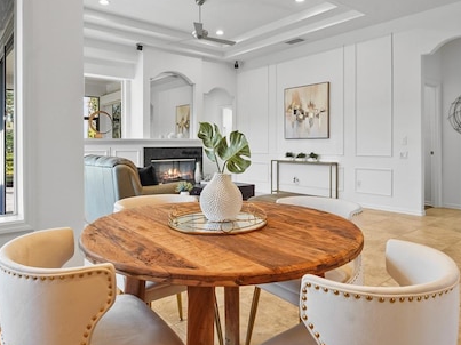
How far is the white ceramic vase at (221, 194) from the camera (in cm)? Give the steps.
Edge pixels: (221, 173), (221, 222)
Physical span ~ 20.8 cm
Apparent span = 222 - 173 = 49 px
Focal length ~ 340 px
Distance from the camera = focal length * physical span / apparent span = 340 * 20.8 / 49 = 144.3 cm
